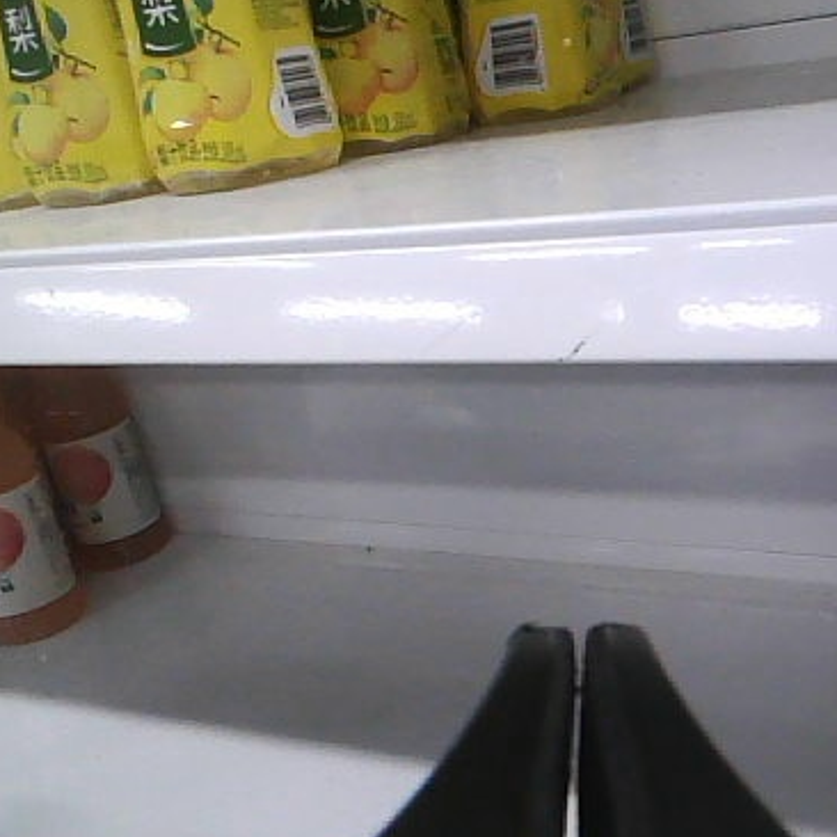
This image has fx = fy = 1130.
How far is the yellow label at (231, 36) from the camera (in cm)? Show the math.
True span ≈ 6.3 cm
Opposite edges: (132, 57), (309, 21)
Span in pixels = √((309 - 132)² + (57 - 21)²) = 181 px
Distance = focal length × true span / span in pixels = 1130 × 6.3 / 181 = 39.3 cm
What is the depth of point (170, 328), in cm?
33.0
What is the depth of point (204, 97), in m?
0.40
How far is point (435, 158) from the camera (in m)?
0.42
